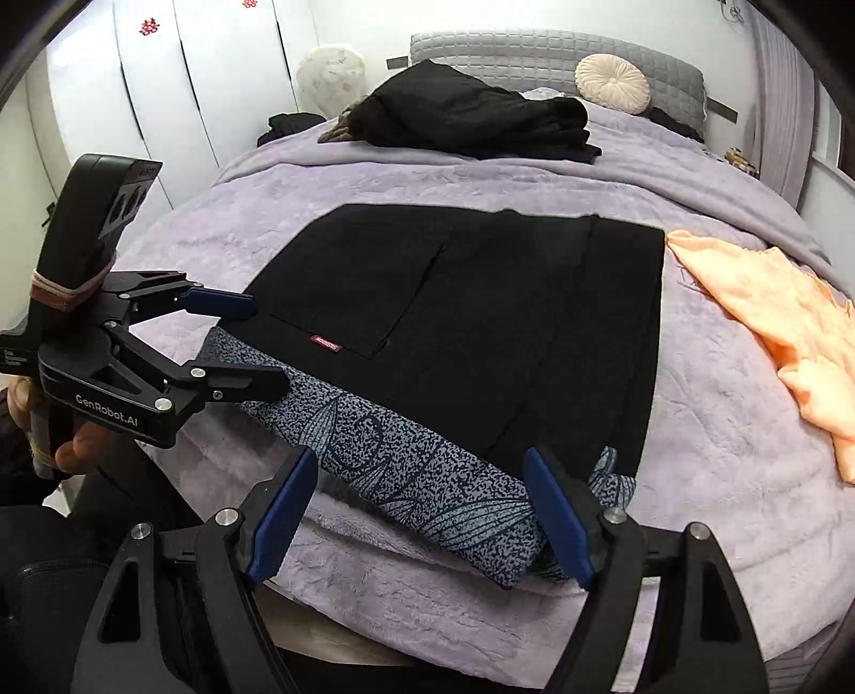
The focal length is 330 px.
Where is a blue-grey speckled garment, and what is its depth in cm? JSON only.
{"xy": [417, 470], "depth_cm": 13.3}
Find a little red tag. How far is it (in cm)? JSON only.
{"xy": [326, 345], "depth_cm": 19.1}
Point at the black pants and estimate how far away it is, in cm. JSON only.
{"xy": [481, 321], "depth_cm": 17.7}
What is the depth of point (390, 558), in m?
0.158
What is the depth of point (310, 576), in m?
0.159
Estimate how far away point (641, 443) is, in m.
0.123
